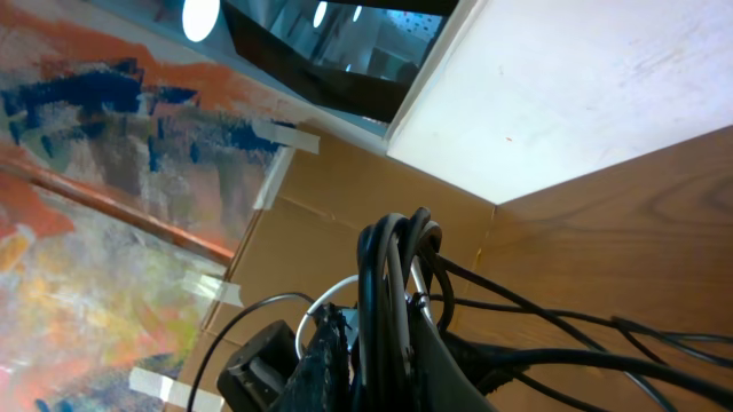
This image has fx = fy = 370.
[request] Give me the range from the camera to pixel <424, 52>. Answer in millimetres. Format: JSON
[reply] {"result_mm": 671}
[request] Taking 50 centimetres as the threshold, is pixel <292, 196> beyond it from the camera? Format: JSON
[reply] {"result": true}
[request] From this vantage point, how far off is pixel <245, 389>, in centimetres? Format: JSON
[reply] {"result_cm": 29.3}
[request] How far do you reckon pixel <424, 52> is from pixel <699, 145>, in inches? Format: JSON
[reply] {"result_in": 17.0}
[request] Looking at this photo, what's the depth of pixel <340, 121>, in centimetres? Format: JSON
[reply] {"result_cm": 103.9}
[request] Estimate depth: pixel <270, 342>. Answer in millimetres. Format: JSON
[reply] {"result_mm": 295}
